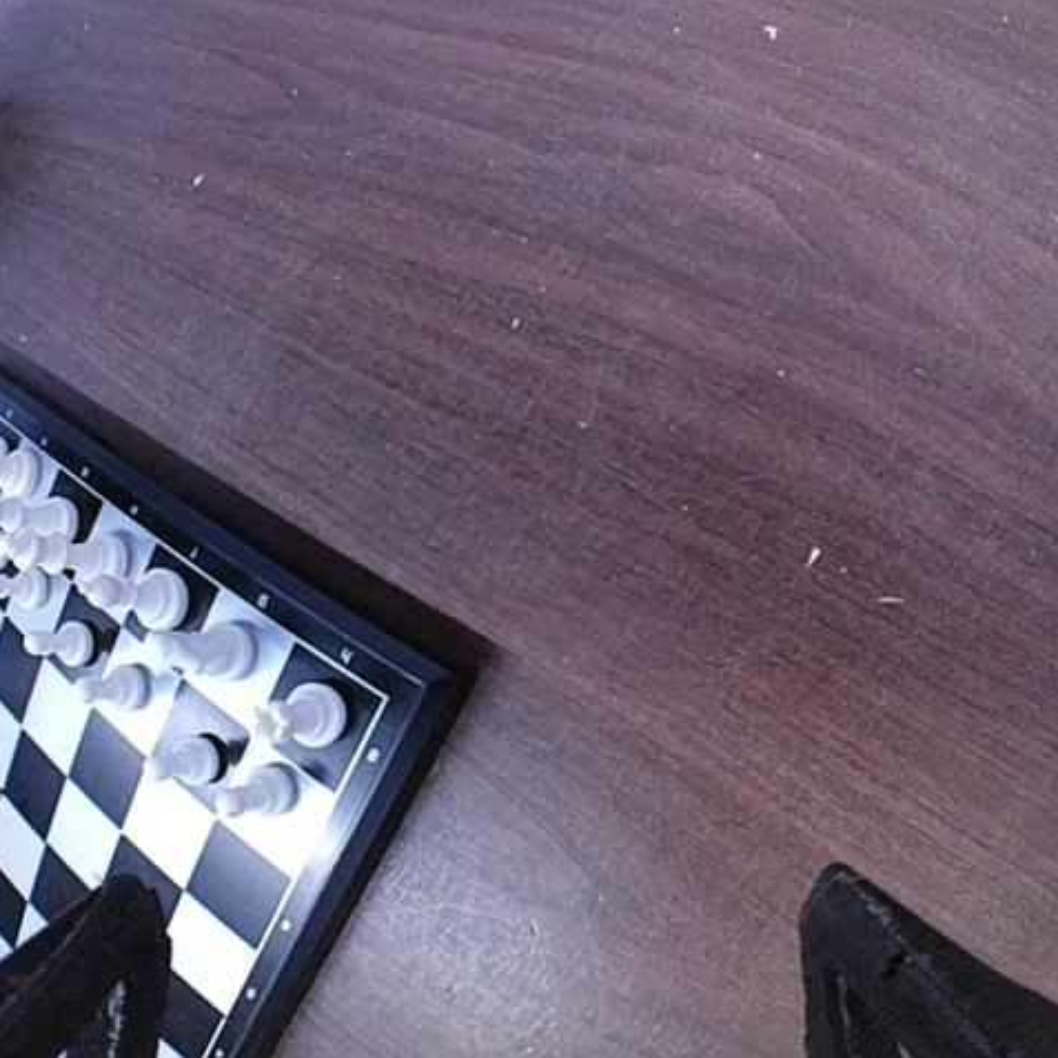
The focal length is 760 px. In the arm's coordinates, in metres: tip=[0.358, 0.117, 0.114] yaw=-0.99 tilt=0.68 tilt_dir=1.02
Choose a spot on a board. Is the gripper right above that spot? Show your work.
Board: pixel (1, 795)
Where the gripper would land: (608, 801)
Gap right in the picture ≈ -0.230 m
Gap up in the picture ≈ -0.019 m
Picture right, in the arm's axes = (cos(yaw), sin(yaw)) = (cos(-0.99), sin(-0.99)) = (0.549, -0.836)
Picture up, in the arm's axes = (-sin(yaw), cos(yaw)) = (0.836, 0.549)
Move = gap right × picture right + gap up × picture up = -0.230 × (0.549, -0.836) + (-0.019) × (0.836, 0.549) = (-0.142, 0.182) m
Goal = tip + move = (0.358, 0.117) + (-0.142, 0.182) = (0.216, 0.299) m
Distance to move = √((-0.142)² + 0.182²) = 0.231 m
Lined up (within 0.02 m)? 0.231 ≥ 0.02, so no
